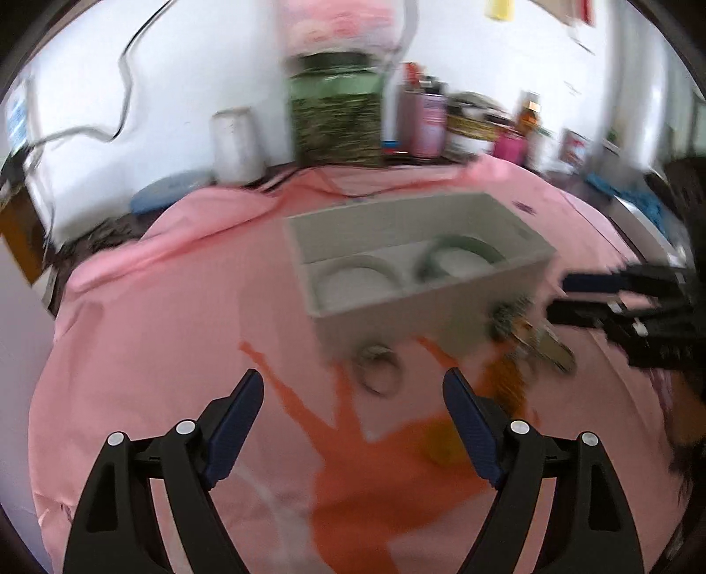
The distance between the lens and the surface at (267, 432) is 13 cm.
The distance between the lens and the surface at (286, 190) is 26 cm.
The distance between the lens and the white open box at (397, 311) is 14 cm.
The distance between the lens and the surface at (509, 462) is 6 cm.
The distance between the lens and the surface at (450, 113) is 36 cm.
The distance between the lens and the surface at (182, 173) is 34 cm.
